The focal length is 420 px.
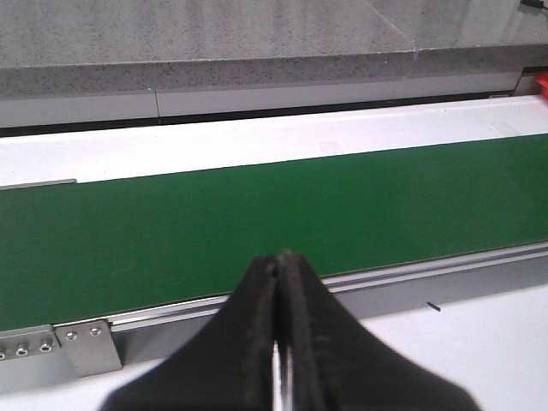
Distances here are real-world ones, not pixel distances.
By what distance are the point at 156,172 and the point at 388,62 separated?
0.357 m

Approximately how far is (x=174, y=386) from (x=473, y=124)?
0.669 metres

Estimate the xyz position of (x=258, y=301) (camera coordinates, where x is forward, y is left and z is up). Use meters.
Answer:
(0.089, 0.004, -0.024)

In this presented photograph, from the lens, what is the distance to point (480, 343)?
365 millimetres

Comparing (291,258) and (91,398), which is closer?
(291,258)

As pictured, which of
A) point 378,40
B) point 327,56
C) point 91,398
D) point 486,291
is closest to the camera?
point 91,398

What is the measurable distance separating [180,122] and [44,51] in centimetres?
18.9

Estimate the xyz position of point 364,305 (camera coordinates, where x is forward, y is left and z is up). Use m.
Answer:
(0.395, -0.084, -0.111)

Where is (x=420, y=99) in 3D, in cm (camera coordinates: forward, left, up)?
(67.7, -23.4, 13.9)

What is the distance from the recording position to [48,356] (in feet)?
1.132

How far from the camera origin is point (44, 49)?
1.788 feet

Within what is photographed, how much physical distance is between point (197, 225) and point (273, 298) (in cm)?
27.5

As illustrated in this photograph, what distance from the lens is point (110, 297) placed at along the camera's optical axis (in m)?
0.307

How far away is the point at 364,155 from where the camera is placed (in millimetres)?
454

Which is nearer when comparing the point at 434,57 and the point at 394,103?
the point at 434,57

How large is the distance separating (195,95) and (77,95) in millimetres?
151

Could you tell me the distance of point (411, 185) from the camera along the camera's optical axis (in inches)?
16.43

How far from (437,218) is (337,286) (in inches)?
4.57

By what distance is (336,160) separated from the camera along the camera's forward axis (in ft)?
1.460

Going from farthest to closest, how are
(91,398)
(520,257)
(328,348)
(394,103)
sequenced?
(394,103) > (520,257) > (91,398) > (328,348)

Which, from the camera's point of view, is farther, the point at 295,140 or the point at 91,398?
the point at 295,140

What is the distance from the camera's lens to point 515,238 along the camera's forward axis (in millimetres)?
363

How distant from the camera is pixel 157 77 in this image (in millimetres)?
548
